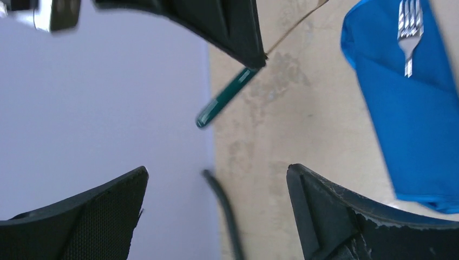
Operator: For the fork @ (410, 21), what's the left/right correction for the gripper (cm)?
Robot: right 22.6
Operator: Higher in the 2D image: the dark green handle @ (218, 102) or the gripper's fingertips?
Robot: The dark green handle @ (218, 102)
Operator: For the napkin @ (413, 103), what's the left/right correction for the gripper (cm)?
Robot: right 22.3
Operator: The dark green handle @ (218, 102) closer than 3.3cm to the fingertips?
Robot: No
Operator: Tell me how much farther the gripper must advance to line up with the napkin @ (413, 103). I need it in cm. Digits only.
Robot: 12.8
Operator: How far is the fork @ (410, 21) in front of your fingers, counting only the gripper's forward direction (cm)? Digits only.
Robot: 20.9
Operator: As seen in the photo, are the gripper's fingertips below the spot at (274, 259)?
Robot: No
